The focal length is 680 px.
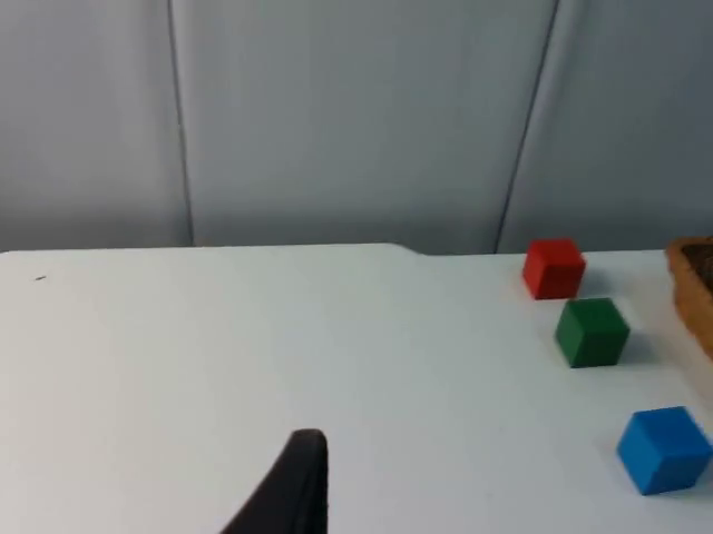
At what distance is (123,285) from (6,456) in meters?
0.242

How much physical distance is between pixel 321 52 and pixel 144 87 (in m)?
0.203

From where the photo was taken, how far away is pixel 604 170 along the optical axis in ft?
2.875

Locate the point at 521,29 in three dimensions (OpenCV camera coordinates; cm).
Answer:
(17.7, -27.5, 75.7)

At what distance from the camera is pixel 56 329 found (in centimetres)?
71.0

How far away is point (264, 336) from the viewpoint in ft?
2.347

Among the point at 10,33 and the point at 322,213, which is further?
the point at 322,213

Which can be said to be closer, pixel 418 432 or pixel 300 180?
pixel 418 432

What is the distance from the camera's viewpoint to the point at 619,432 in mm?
634

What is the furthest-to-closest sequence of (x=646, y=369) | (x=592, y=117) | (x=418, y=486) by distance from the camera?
(x=592, y=117) > (x=646, y=369) > (x=418, y=486)

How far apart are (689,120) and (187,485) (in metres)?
0.709

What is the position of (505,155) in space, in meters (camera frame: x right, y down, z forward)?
(0.180, -0.155, 0.850)

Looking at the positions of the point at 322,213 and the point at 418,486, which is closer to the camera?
the point at 418,486

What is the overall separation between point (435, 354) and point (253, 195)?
0.323 meters

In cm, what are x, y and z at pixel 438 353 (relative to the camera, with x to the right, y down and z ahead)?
(8.0, 7.6, 70.6)

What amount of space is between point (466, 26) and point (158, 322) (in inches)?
18.15

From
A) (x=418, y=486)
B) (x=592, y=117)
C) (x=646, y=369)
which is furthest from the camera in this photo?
(x=592, y=117)

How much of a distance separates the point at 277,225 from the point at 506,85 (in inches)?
13.06

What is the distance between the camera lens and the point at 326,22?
0.740m

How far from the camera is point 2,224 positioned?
868 mm

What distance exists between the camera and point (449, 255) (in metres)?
0.940

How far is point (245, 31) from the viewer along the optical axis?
741 mm

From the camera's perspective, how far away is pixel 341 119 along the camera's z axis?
2.653ft
